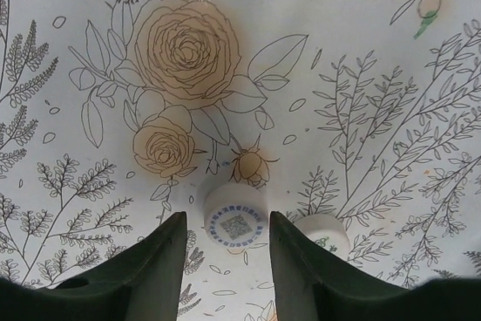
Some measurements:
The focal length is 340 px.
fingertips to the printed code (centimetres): 0.6
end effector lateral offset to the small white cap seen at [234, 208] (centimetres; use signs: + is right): +0.3
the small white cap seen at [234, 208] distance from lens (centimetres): 14.7
